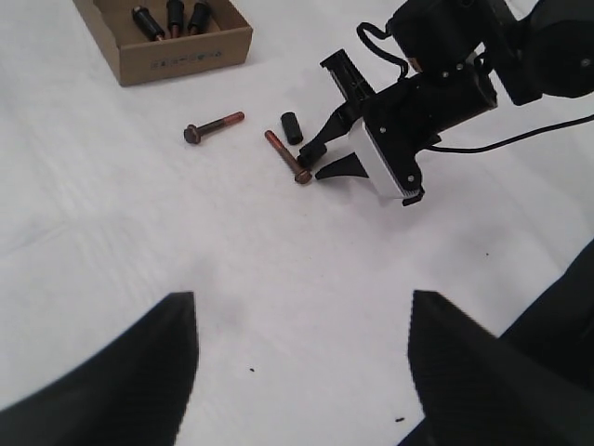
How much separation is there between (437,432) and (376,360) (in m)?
0.338

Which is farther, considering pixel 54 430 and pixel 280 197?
pixel 280 197

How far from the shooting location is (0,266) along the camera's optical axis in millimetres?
375

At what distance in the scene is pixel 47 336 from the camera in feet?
1.187

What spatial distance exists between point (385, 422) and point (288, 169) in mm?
264

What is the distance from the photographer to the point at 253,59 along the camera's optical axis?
0.564m

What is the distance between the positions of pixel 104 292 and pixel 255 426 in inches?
6.48

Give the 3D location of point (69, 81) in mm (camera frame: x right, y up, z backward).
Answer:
(-234, 146, -471)

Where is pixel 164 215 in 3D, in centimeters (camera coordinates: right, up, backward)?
(-12.5, 0.8, -43.5)

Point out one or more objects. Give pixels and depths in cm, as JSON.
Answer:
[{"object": "loose sleeve", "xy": [293, 126], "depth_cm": 51.2}]

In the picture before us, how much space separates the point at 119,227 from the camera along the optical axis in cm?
41.7

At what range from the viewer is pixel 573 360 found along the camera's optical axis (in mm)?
494

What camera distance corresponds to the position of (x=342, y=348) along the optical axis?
42.5 cm

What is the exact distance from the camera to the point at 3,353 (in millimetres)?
348

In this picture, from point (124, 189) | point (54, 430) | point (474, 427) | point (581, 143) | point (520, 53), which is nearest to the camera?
point (54, 430)

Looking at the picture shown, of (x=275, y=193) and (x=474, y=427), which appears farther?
(x=275, y=193)

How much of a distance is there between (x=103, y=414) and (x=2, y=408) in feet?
1.105

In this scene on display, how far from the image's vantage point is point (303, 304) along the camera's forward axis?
43.4 cm
